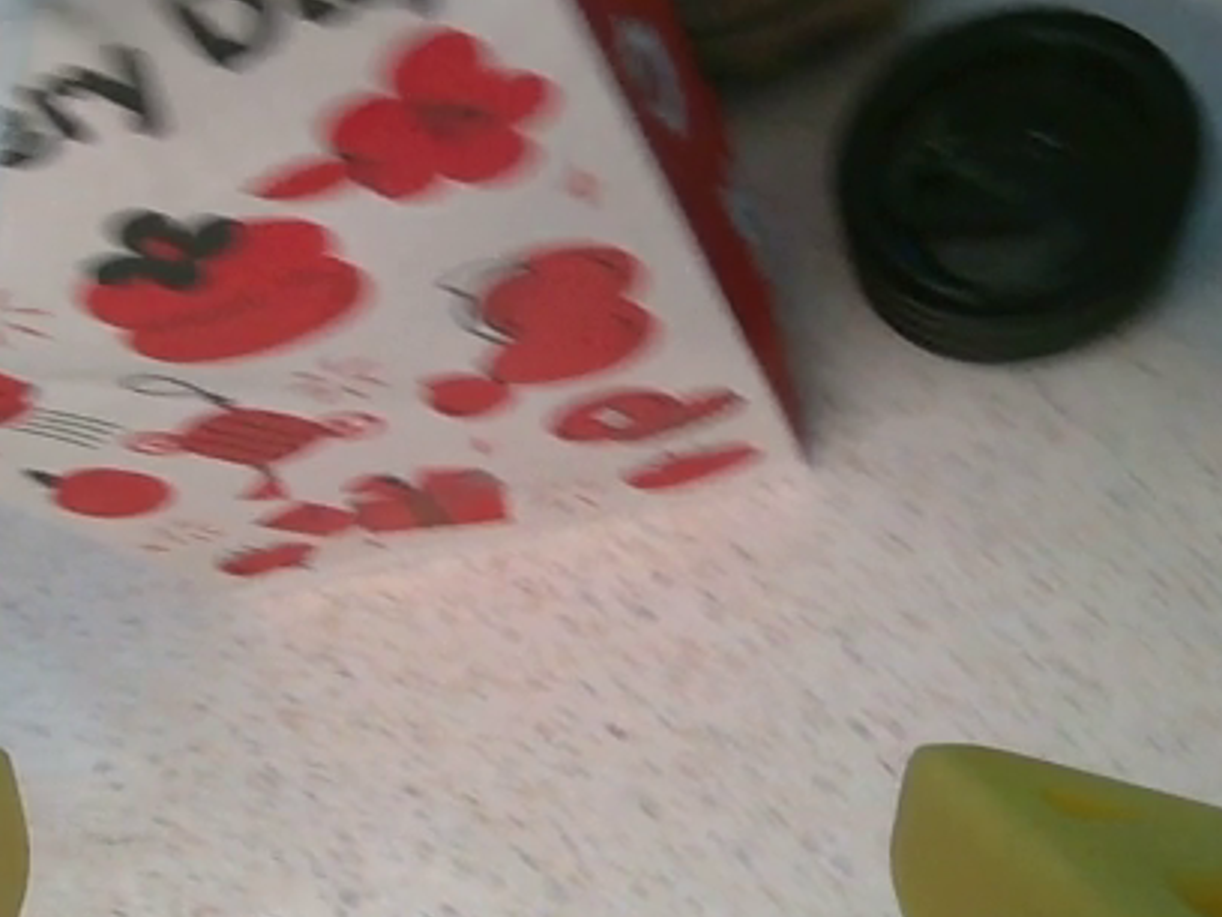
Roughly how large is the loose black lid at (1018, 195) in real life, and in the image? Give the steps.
Actual size: about 9.6 cm
Edges: (1018, 7), (1018, 361)
Size in pixels = 361 - 7 = 354 px
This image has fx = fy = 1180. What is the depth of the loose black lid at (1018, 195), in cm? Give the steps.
Distance from the camera = focal length * actual size / size in pixels = 1180 * 9.6 / 354 = 32.0 cm
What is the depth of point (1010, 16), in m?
0.318
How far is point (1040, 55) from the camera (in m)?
0.317
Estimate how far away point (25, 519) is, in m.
0.494
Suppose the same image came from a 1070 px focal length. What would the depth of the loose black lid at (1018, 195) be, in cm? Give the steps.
Distance from the camera = focal length * actual size / size in pixels = 1070 * 9.6 / 354 = 29.0 cm
